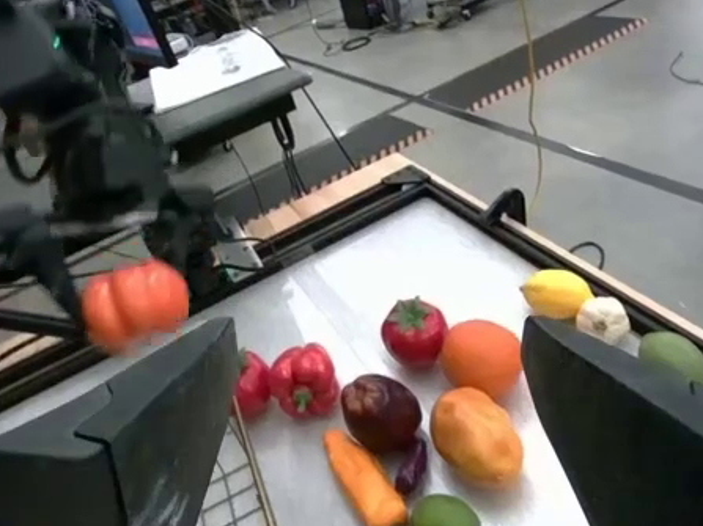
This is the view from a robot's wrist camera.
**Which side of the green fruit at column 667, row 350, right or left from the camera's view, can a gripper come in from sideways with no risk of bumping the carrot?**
Right.

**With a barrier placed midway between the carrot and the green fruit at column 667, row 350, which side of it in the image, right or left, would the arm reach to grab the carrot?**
Left.

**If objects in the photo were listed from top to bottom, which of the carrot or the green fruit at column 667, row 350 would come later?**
The carrot.

